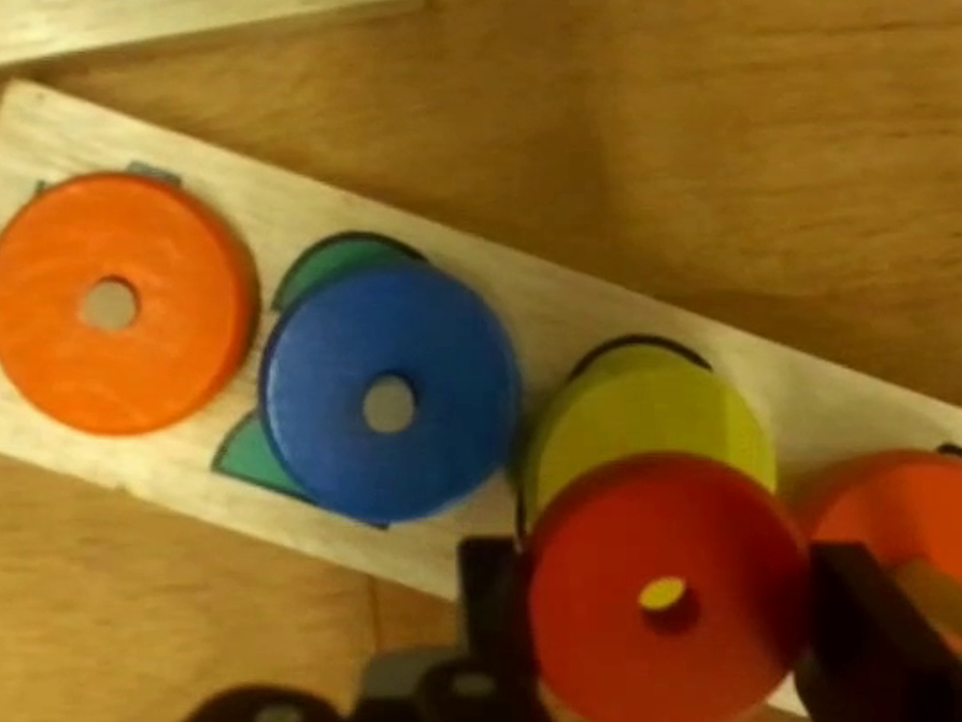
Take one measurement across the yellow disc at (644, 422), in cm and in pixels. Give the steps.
Real size ≈ 3.2 cm
Opposite edges: (525, 444), (749, 404)
Apparent size = √((749 − 525)² + (444 − 404)²) = 228 px
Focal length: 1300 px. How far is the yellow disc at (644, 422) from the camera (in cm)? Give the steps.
Distance from the camera = focal length × real size ÷ apparent size = 1300 × 3.2 ÷ 228 = 18.2 cm
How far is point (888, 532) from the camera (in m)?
0.190
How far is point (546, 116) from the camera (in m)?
0.203
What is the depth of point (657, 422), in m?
0.182
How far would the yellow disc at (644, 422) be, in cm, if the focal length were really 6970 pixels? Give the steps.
Distance from the camera = focal length × real size ÷ apparent size = 6970 × 3.2 ÷ 228 = 97.8 cm
